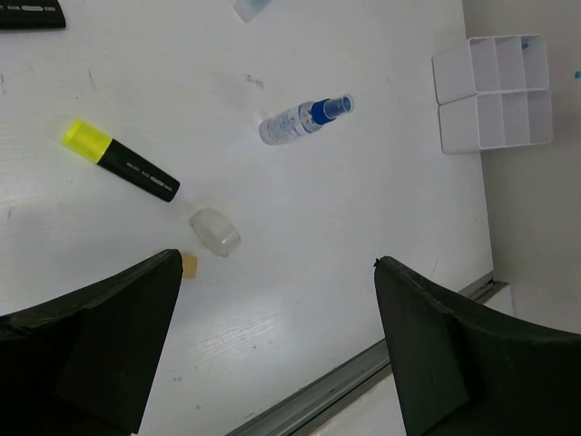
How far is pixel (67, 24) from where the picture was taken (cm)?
Pixel (67, 24) sits about 30.7 cm away.
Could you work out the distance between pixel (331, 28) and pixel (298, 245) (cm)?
I'd say 31.0 cm.
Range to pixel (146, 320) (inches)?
4.5 in, roughly.
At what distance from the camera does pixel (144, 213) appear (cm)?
It's 34.2 cm away.
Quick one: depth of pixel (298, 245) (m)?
Close to 0.455 m.
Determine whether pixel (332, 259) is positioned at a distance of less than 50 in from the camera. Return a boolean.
True
